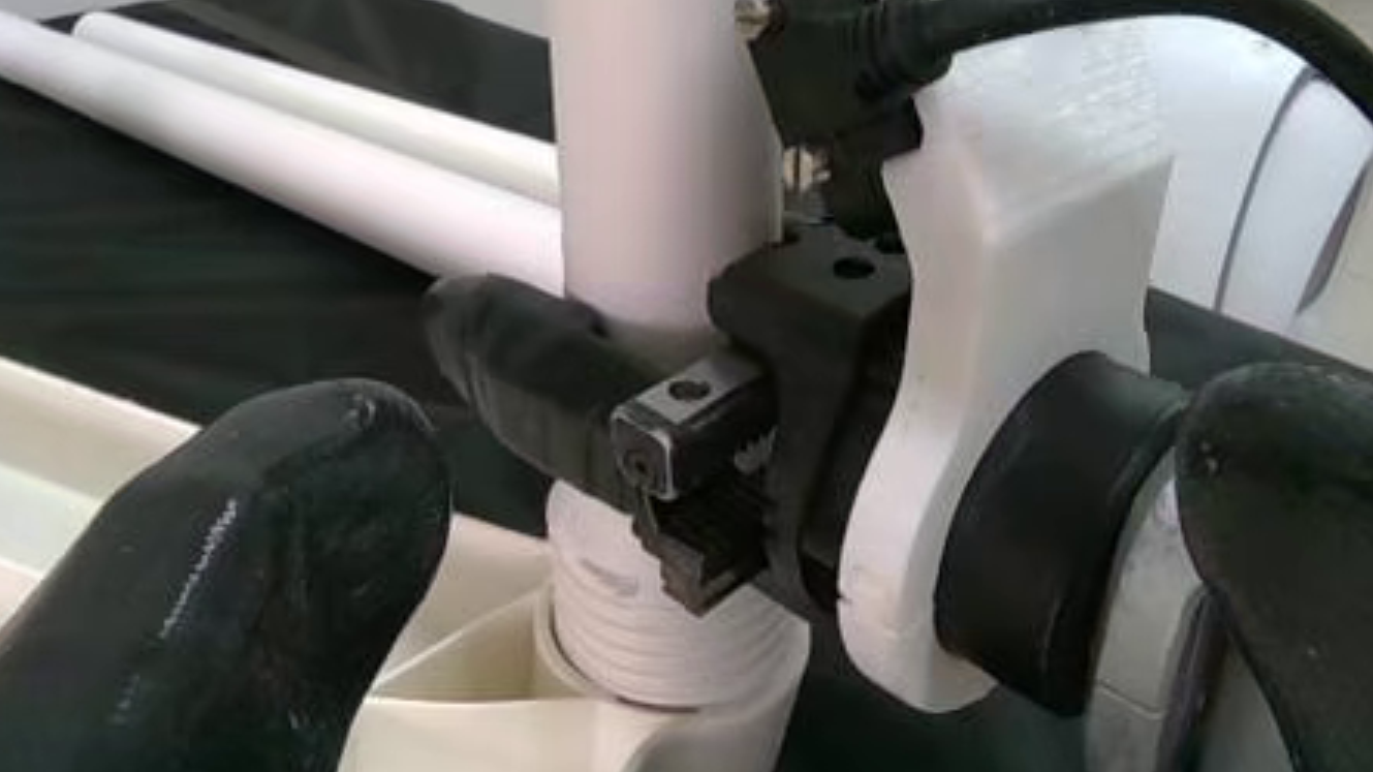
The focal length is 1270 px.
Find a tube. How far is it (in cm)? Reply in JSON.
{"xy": [426, 215], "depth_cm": 38.1}
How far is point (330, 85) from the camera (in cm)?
47.6
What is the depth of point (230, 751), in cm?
6.5
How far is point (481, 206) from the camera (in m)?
0.37
